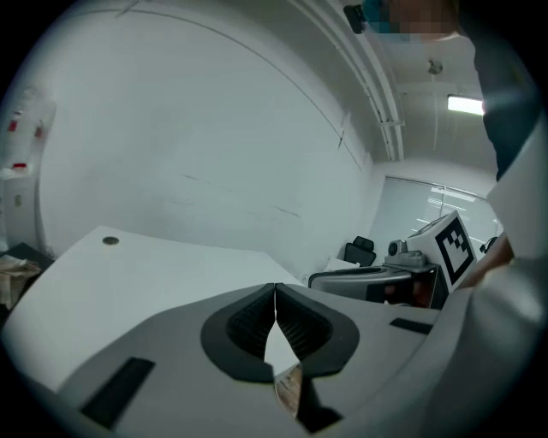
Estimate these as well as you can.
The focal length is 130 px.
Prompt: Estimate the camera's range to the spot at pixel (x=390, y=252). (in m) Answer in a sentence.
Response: From the viewpoint of this photo, the spot at pixel (x=390, y=252) is 0.135 metres away.

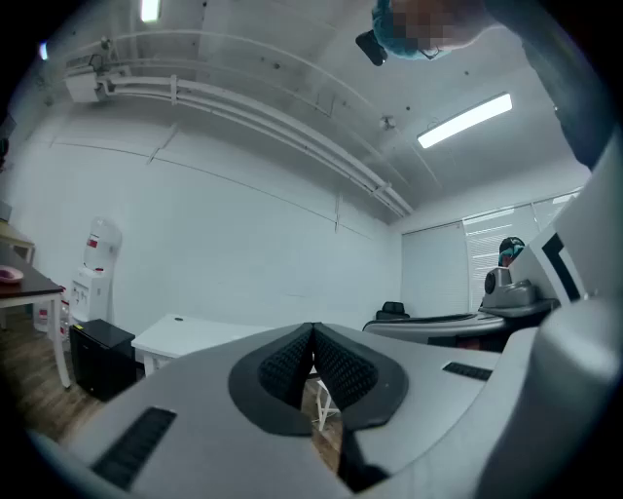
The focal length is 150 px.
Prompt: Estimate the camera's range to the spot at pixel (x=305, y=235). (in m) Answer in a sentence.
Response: From the viewpoint of this photo, the spot at pixel (x=305, y=235) is 1.838 metres away.

